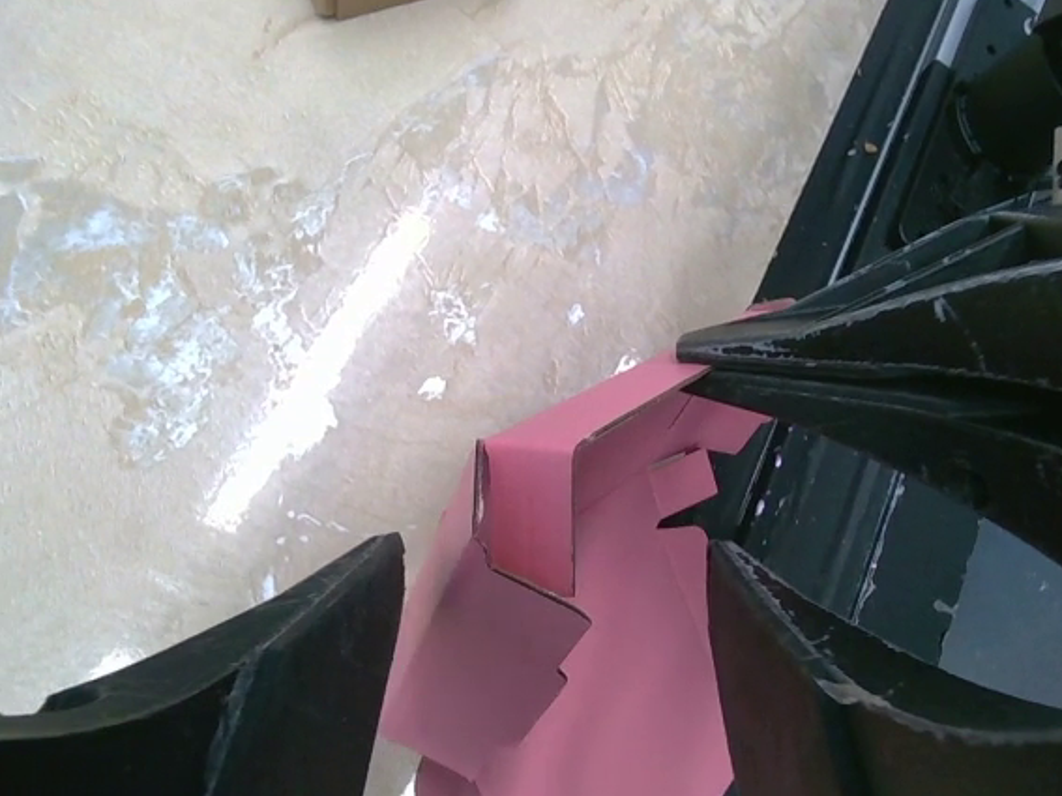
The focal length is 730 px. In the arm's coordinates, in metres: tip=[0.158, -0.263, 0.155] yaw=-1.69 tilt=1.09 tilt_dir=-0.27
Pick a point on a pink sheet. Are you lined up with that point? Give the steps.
Pink sheet: pixel (607, 776)
Where the gripper would land if it went straight down: (552, 551)
Gap right in the picture ≈ 0.049 m
Gap up in the picture ≈ -0.070 m
Picture right, in the arm's axes = (cos(yaw), sin(yaw)) = (cos(-1.69), sin(-1.69)) = (-0.119, -0.993)
Picture up, in the arm's axes = (-sin(yaw), cos(yaw)) = (0.993, -0.119)
Move = gap right × picture right + gap up × picture up = 0.049 × (-0.119, -0.993) + (-0.070) × (0.993, -0.119) = (-0.075, -0.040) m
Target = tip + move = (0.158, -0.263) + (-0.075, -0.040) = (0.083, -0.303) m
Length of the move = √((-0.075)² + (-0.040)²) = 0.085 m
Lined up (within 0.02 m)? 0.085 ≥ 0.02, so no
